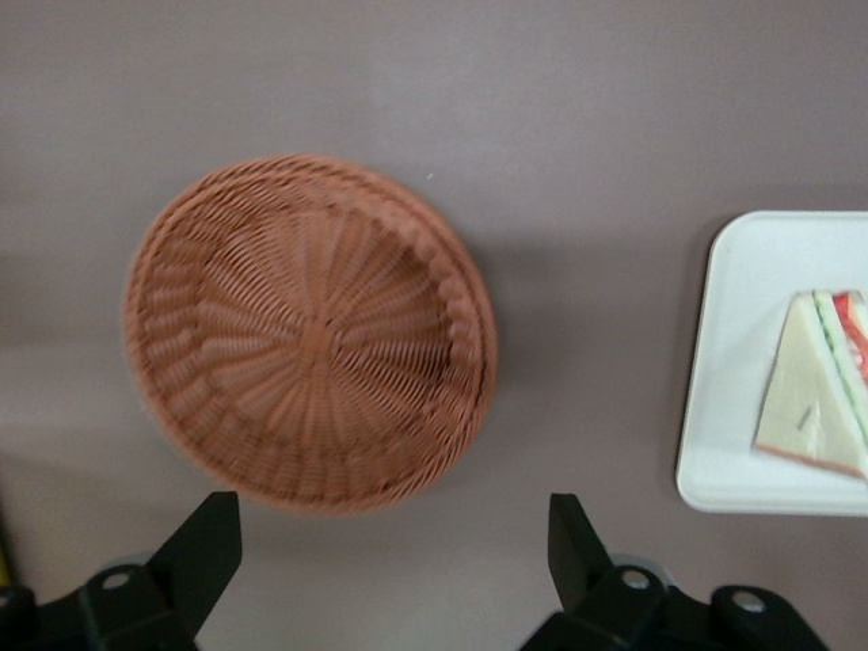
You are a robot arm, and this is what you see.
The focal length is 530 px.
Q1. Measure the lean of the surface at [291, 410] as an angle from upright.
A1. 85°.

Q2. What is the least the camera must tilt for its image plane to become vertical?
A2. 73°.

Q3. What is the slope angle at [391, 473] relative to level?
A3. 56°.

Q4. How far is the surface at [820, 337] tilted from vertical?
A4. 77°.

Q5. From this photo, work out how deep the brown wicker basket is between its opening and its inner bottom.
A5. 4.9 centimetres.

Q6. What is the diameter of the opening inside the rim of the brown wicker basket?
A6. 27.6 centimetres.

